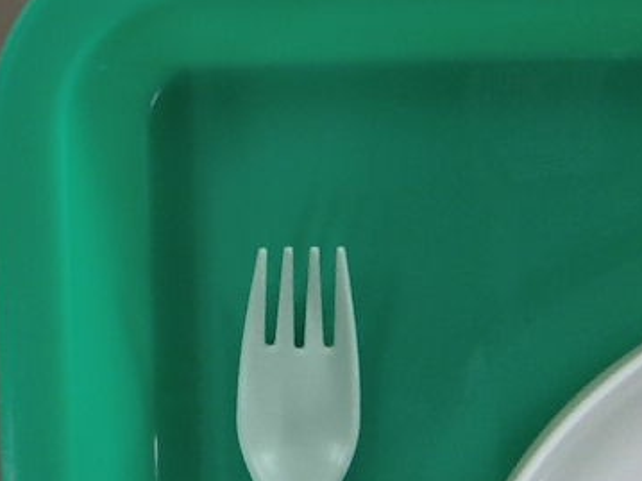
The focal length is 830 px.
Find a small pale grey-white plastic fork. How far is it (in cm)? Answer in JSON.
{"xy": [299, 390], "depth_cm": 17.0}
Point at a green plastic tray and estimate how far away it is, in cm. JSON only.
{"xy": [546, 113], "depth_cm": 17.6}
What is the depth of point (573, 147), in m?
0.177
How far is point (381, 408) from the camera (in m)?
0.181
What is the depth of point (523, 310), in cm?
18.0
